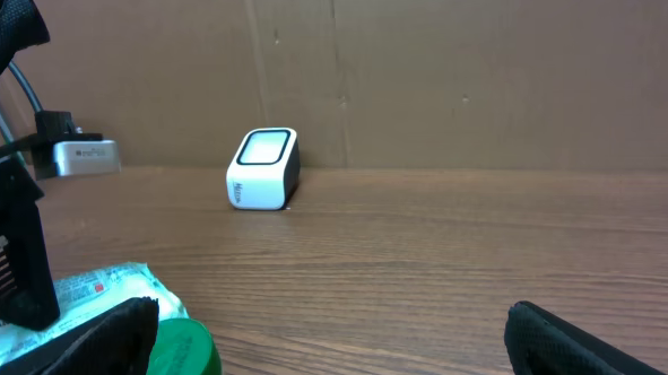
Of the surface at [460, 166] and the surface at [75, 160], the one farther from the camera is the surface at [460, 166].
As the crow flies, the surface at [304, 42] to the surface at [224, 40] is 5.6 inches.
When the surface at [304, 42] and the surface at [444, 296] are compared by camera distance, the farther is the surface at [304, 42].
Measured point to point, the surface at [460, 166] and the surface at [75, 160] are 20.5 inches apart.
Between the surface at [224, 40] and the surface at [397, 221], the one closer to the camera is the surface at [397, 221].
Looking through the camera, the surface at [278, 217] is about 20.4 inches away.
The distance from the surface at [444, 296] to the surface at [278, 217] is 10.1 inches.
